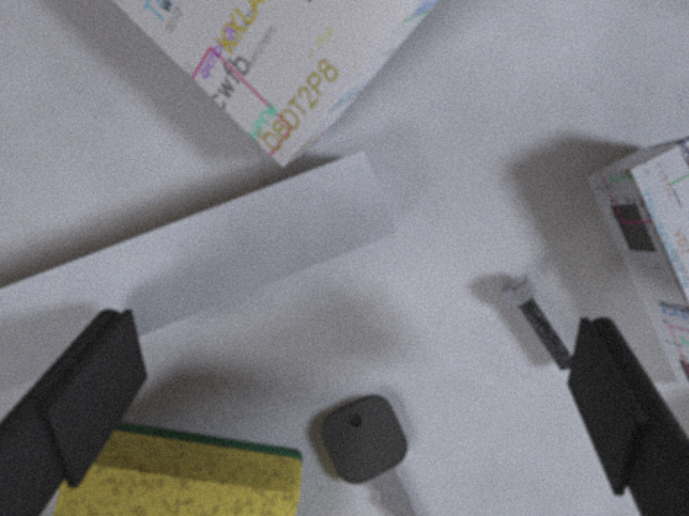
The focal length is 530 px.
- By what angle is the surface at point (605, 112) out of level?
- 0 deg.
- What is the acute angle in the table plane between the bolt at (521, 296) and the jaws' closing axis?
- 55 deg.
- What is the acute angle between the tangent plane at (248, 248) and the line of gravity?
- 90 deg.
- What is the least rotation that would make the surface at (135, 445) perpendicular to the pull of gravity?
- 90 deg.
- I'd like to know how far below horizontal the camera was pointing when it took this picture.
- 86 deg.
